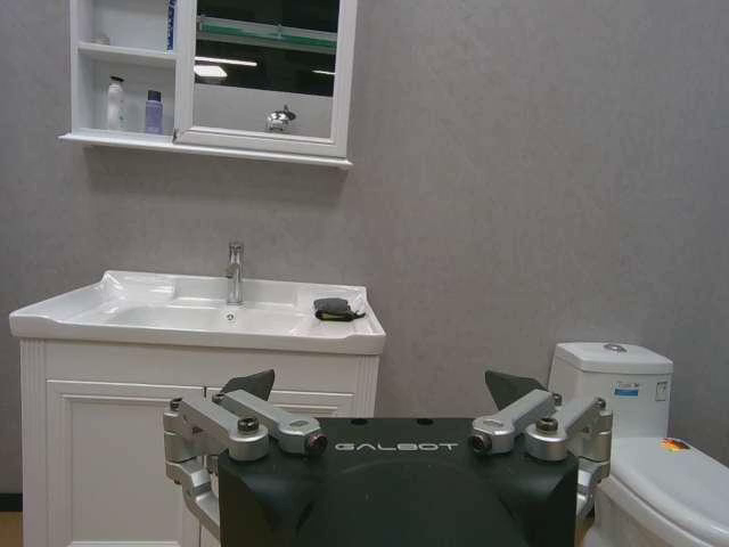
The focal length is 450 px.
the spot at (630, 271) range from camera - 58.7 in
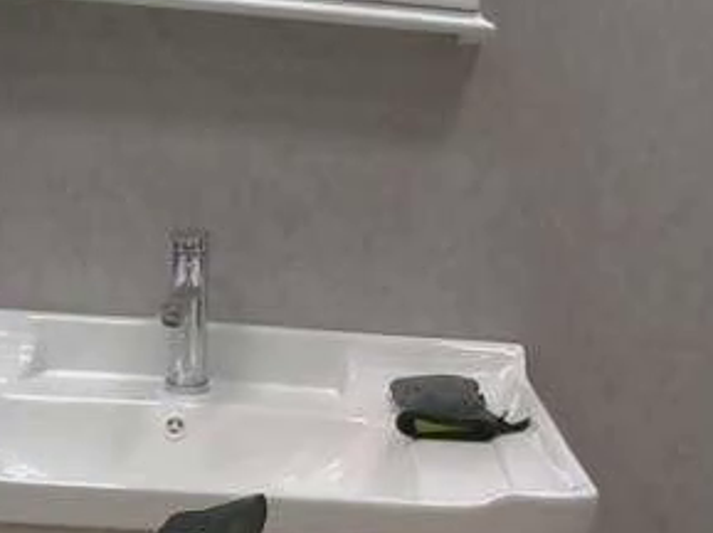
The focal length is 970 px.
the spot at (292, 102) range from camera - 46.0 in
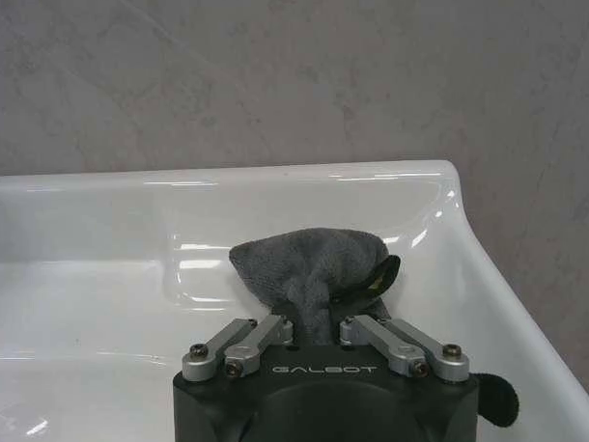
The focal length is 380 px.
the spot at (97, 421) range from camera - 8.5 in
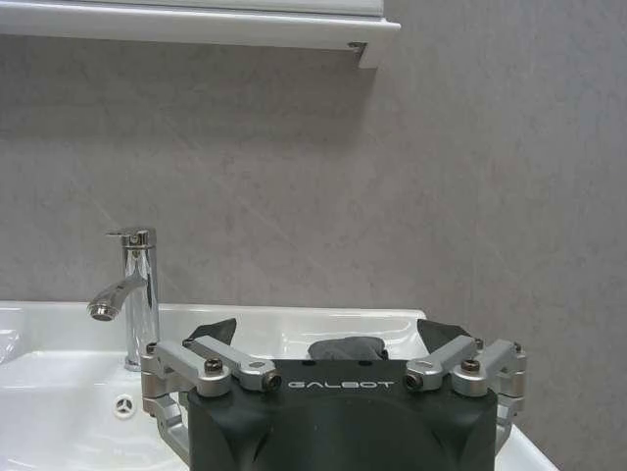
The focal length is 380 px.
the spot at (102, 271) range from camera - 22.7 in
